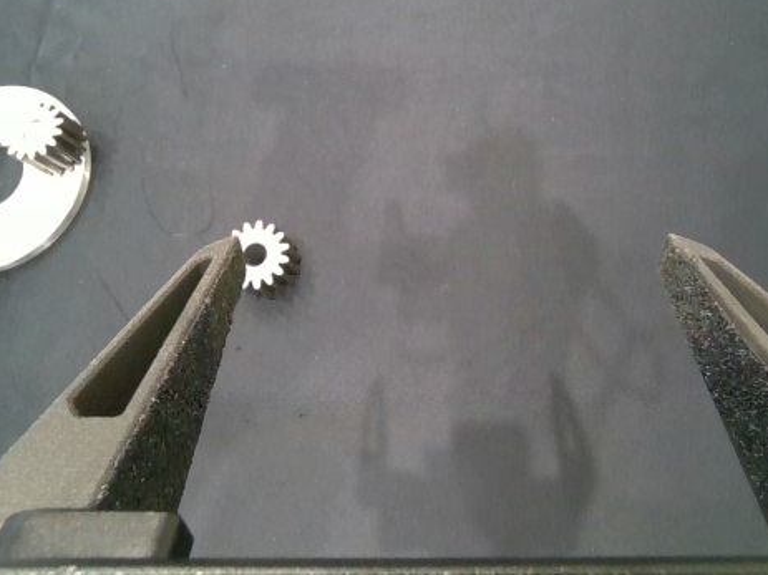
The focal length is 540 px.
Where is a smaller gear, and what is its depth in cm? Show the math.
Position in the image: (271, 252)
Endpoints: (261, 221), (276, 296)
Size in pixels = sqrt((276 - 261)^2 + (296 - 221)^2) = 76 px
True size ≈ 4.6 cm
Depth = focal length * true size / size in pixels = 540 * 4.6 / 76 = 32.7 cm
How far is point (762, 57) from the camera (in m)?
0.344
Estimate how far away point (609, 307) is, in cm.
31.6
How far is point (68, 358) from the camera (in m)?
0.341
